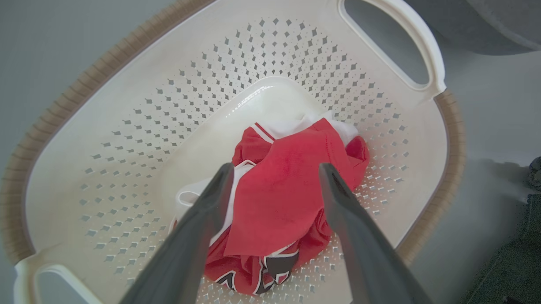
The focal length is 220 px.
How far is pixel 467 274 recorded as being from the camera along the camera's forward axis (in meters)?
0.287

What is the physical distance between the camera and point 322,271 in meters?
0.192

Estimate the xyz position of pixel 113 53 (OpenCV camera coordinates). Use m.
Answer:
(-0.106, -0.067, 0.146)

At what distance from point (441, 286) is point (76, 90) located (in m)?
0.459

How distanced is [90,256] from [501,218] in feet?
1.731

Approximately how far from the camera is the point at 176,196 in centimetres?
26.9

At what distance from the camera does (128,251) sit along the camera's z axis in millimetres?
194

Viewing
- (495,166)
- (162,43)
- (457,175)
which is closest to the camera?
(457,175)

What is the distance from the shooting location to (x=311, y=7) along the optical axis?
0.191 m

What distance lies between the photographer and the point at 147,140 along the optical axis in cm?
23.6

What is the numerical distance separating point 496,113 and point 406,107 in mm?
305

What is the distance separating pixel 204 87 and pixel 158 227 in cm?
17.2

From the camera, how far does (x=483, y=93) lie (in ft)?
1.108

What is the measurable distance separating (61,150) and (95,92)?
0.050m

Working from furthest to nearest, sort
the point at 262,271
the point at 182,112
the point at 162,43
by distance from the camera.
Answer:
the point at 182,112
the point at 262,271
the point at 162,43

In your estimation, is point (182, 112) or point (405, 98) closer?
point (405, 98)

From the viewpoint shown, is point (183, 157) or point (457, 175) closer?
point (457, 175)

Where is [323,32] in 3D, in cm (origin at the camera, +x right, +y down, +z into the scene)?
(5.0, -11.3, 20.5)

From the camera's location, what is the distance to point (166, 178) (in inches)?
11.11

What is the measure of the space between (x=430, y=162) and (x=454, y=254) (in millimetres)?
247

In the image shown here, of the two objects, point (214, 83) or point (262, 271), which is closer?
point (262, 271)

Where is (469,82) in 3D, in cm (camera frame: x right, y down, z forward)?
(32.6, -11.5, 33.4)

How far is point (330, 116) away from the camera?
0.273m
